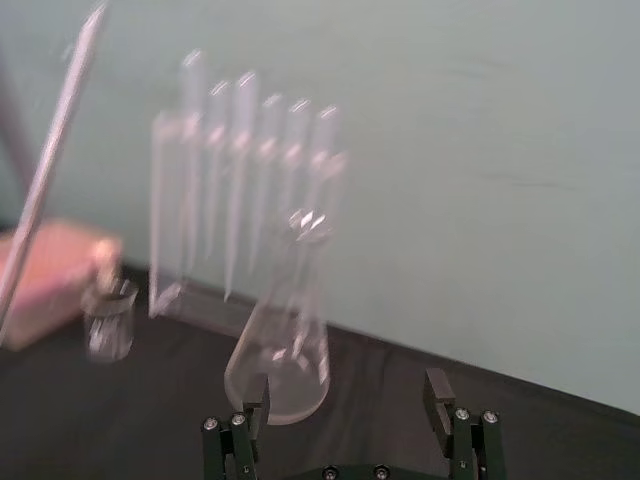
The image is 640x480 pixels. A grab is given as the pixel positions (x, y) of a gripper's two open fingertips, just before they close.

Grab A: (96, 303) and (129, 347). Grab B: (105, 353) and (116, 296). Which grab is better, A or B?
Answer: A

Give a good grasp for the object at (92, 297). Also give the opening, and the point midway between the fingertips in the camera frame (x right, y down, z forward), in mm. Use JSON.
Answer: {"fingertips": [[59, 321], [160, 323]], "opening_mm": 80, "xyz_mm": [-184, 66, 339]}

